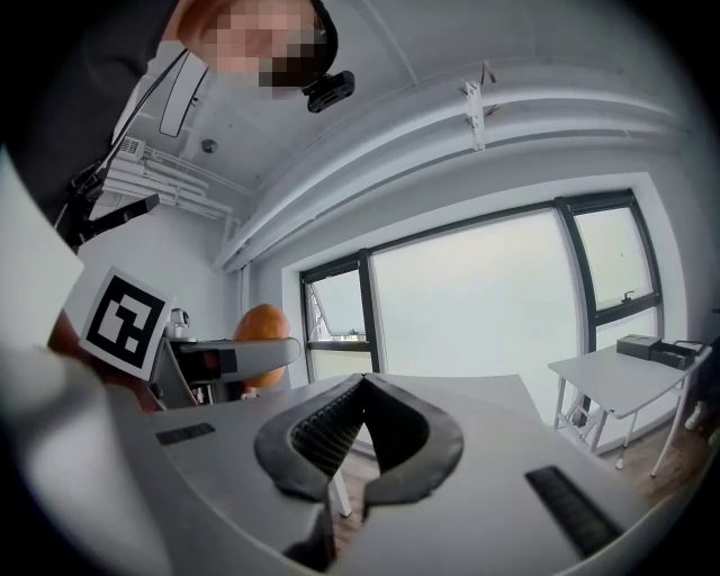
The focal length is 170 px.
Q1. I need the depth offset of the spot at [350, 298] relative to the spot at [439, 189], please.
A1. The spot at [350, 298] sits 84.0 centimeters further back.

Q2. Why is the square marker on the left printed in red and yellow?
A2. It isn't; it's black and white.

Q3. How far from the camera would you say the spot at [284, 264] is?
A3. It's roughly 175.7 centimeters from the lens.

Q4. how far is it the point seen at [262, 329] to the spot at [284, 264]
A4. 179.8 centimeters or so.

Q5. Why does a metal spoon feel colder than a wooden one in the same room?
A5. Metal conducts heat away from your hand faster than wood does.

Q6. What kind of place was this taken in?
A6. It is an indoor room with pale walls, large windows and exposed pipes near the ceiling.

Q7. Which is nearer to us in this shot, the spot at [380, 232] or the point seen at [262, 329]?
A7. That's the point seen at [262, 329].

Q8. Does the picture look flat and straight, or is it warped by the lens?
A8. Warped, with a strong fisheye curve.

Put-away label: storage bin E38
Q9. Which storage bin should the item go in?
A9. Bin E38

